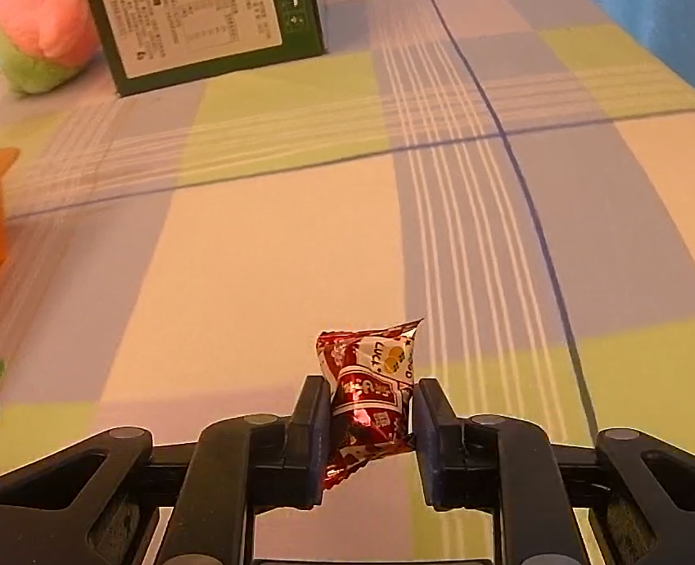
nearer the camera, pixel column 516, row 210 or pixel column 155, row 65 = pixel column 516, row 210
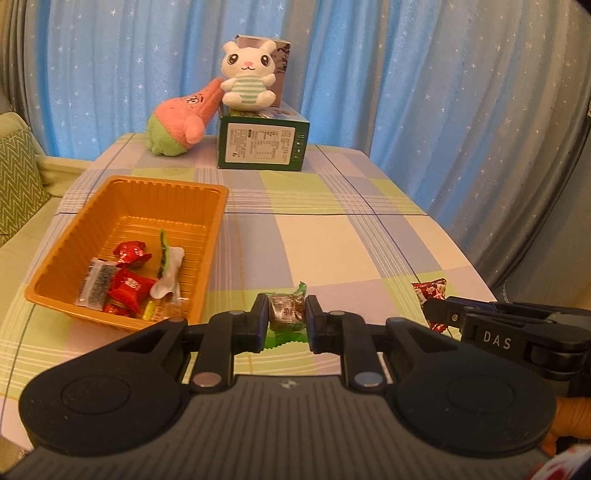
nearer the camera, pixel column 503, row 110 or pixel column 275, row 358 = pixel column 275, row 358
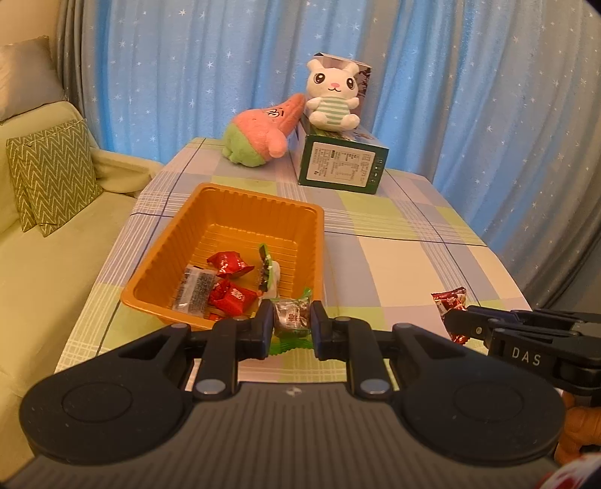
nearer the camera, pixel column 470, row 198 or pixel column 404, row 19 = pixel column 404, row 19
